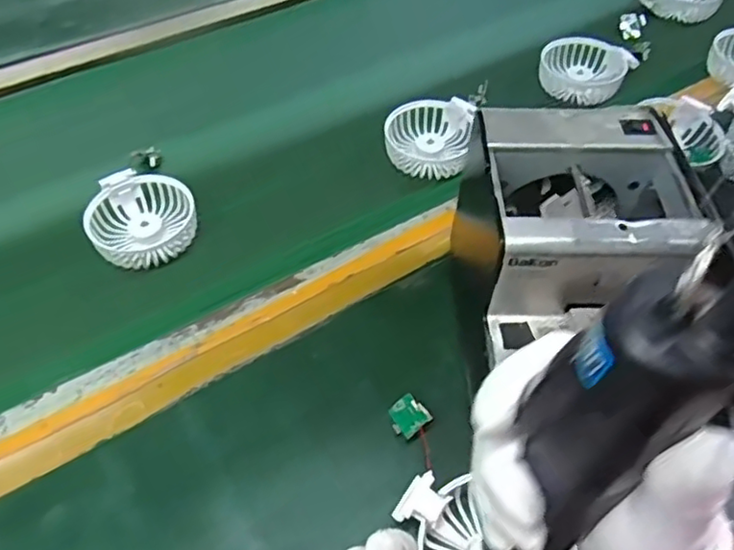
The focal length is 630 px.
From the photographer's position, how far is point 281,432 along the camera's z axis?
1.411 feet

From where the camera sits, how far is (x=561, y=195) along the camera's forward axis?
1.350 feet

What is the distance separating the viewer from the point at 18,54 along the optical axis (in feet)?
2.395

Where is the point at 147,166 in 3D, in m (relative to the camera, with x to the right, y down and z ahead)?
(-0.208, -0.102, 0.598)

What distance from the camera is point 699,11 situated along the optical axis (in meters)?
0.719

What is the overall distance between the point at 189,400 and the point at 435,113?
14.00 inches

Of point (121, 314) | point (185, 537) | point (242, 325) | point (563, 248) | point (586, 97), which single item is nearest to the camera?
point (563, 248)

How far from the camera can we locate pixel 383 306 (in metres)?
0.488

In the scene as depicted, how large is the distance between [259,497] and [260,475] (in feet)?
0.046

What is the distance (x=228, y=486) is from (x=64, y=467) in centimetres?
11.4

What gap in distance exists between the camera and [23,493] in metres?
0.414

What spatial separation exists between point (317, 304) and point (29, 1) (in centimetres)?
61.5

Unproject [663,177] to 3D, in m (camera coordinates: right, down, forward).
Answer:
(0.190, -0.062, 0.405)

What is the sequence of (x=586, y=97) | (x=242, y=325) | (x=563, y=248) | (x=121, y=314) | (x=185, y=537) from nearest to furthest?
(x=563, y=248) < (x=185, y=537) < (x=242, y=325) < (x=586, y=97) < (x=121, y=314)

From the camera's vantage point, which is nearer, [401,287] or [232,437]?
[232,437]

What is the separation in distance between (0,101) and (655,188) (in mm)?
697

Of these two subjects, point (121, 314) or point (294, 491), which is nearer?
point (294, 491)

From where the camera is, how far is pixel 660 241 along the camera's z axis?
1.153ft

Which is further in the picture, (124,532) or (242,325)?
(242,325)

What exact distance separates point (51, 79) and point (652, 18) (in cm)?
73.7

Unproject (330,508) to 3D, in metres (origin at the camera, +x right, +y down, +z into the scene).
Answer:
(-0.023, 0.149, 0.404)

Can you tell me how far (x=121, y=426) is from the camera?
17.35 inches

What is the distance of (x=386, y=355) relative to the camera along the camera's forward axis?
1.529ft
